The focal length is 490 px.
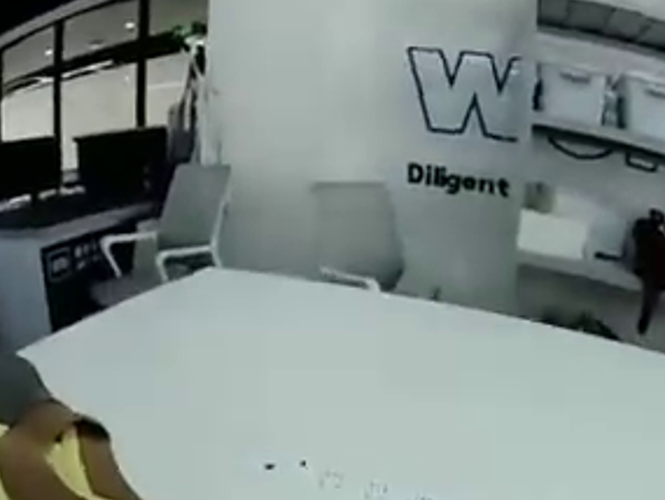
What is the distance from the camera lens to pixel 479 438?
1.591ft

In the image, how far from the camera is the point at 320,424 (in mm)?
496

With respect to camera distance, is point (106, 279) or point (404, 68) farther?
point (404, 68)

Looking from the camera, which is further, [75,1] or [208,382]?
[75,1]

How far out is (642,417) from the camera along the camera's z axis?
21.47 inches

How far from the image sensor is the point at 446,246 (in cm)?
254.3

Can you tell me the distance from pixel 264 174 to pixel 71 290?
1197 millimetres

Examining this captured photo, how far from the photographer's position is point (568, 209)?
6.359 ft

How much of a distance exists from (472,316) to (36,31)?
462.6 centimetres

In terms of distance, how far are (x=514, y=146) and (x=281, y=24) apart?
54.52 inches

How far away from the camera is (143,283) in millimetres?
2008

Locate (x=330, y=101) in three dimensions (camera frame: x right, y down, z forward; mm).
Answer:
(-2, -811, 2591)

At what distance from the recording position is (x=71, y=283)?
6.523 feet

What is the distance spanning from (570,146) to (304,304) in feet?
6.487

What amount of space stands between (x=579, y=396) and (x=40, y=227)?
80.37 inches

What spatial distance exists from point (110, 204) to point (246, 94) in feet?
3.077

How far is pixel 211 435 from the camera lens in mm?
459

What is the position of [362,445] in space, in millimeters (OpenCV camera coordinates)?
(32, 192, 459)

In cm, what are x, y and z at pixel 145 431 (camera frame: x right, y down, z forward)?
(-19.3, 18.0, 45.5)

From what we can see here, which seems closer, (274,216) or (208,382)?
(208,382)

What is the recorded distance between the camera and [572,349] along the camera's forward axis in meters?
0.764

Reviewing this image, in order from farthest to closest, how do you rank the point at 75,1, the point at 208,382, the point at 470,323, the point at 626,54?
1. the point at 75,1
2. the point at 626,54
3. the point at 470,323
4. the point at 208,382

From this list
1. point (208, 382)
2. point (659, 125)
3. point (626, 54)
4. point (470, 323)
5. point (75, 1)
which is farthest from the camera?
point (75, 1)
